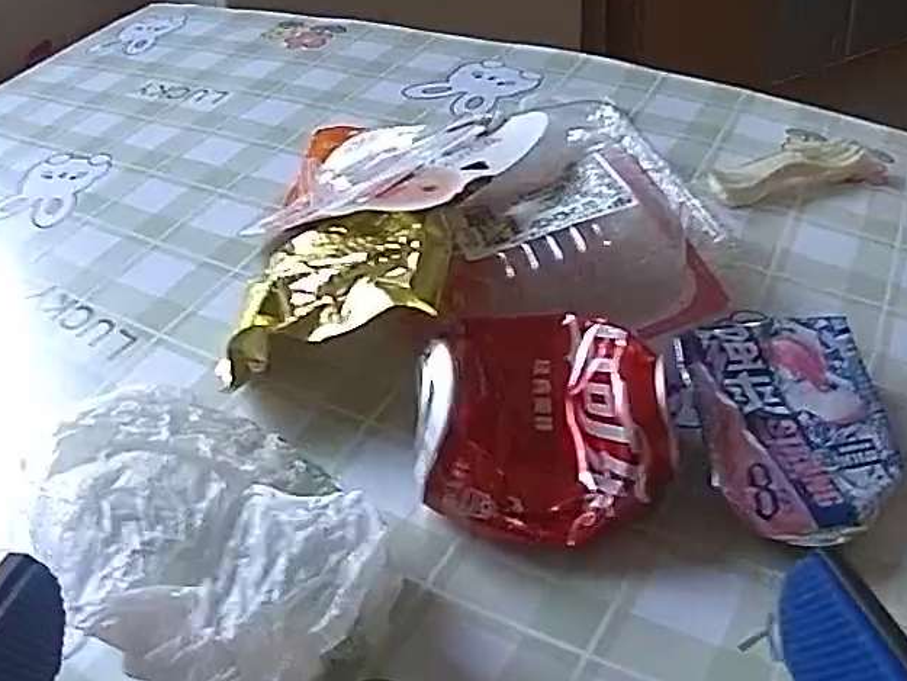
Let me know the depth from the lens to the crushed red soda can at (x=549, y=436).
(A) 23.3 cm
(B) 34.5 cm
(B) 34.5 cm
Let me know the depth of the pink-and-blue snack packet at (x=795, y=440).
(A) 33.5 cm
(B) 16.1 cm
(A) 33.5 cm
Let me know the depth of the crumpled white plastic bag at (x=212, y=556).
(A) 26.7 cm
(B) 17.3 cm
(A) 26.7 cm
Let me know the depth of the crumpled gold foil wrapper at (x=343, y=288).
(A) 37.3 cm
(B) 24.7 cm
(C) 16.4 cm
(A) 37.3 cm
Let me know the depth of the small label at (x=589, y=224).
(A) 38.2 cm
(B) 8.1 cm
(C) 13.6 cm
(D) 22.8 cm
(A) 38.2 cm
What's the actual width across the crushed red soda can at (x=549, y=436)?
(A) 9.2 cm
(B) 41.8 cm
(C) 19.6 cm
(A) 9.2 cm
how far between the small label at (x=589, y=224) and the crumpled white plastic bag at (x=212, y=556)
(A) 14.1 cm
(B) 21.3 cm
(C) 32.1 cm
(B) 21.3 cm
